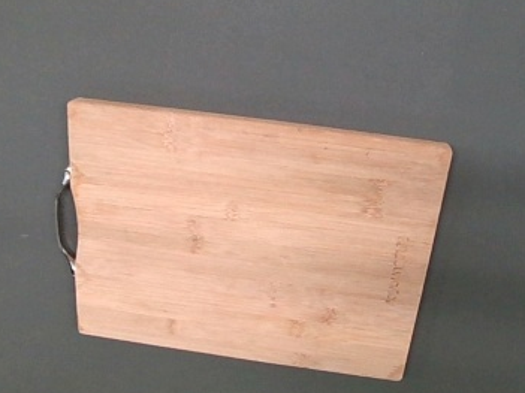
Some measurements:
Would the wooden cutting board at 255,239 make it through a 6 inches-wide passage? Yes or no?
No.

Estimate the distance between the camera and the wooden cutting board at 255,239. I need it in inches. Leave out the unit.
20.8

